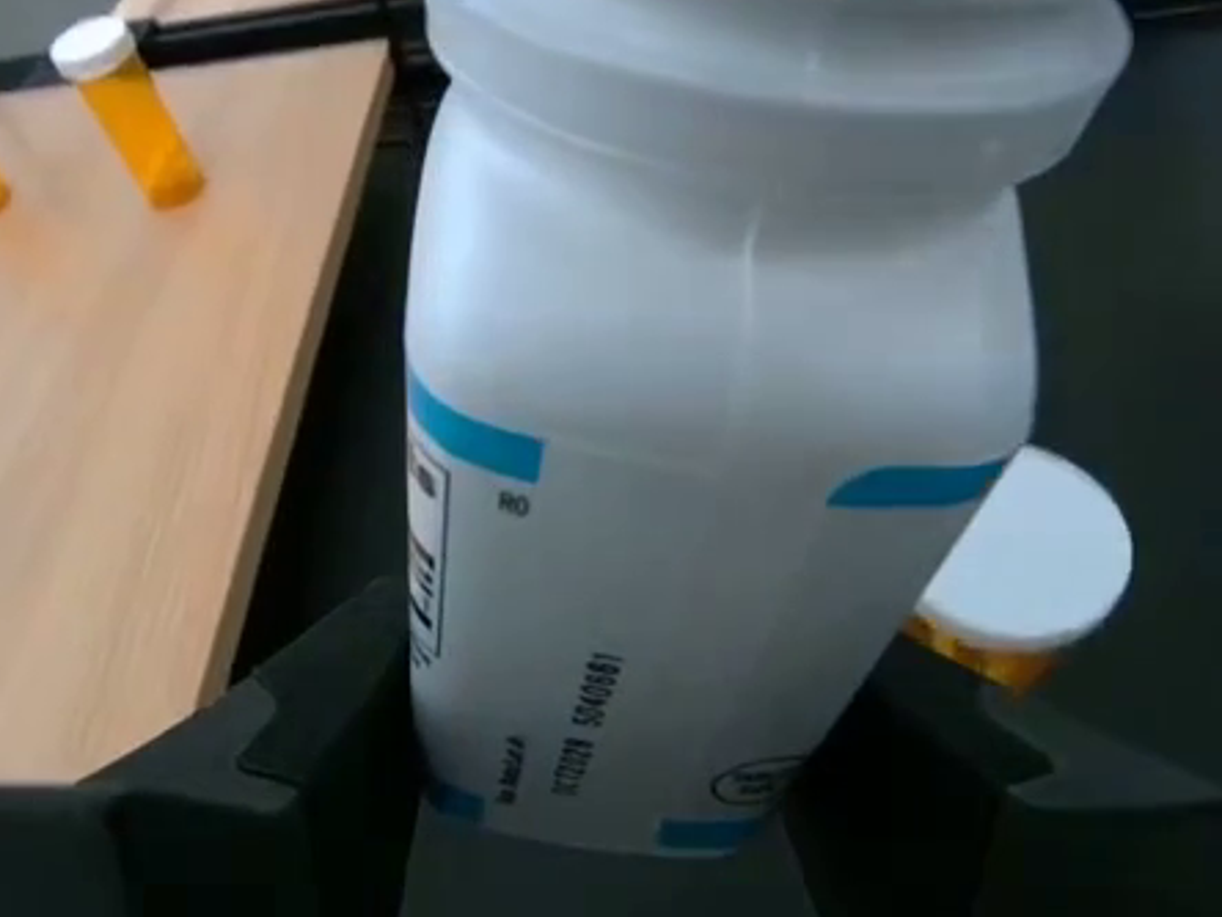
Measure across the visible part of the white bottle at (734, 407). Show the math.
True size ≈ 3.8 cm
Edge pixels: (408, 407), (1033, 407)
Size in the image = 1033 - 408 = 625 px
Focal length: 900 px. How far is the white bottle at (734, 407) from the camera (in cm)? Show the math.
Depth = focal length * true size / size in the image = 900 * 3.8 / 625 = 5.5 cm
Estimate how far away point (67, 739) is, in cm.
21.2
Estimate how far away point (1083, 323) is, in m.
0.277
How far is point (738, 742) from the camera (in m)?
0.073
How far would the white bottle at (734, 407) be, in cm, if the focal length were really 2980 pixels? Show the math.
Depth = focal length * true size / size in the image = 2980 * 3.8 / 625 = 18.1 cm
